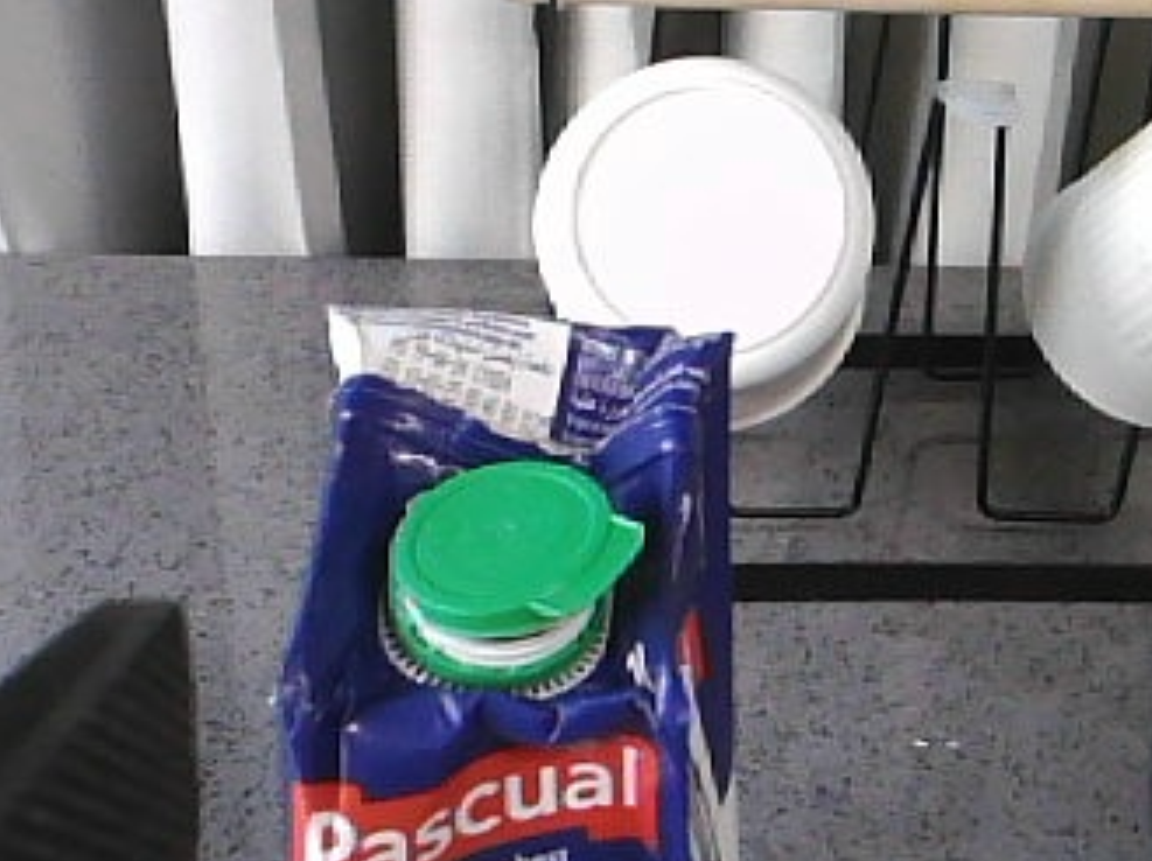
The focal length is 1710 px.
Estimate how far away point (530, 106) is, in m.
0.639
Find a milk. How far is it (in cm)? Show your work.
Location: (519, 859)
Edges: (281, 738), (733, 738)
Size in the image = 733 - 281 = 452 px
Actual size ≈ 6.1 cm
Distance from the camera = focal length × actual size / size in the image = 1710 × 6.1 / 452 = 23.1 cm
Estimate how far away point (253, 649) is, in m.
0.484
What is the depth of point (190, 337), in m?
0.618
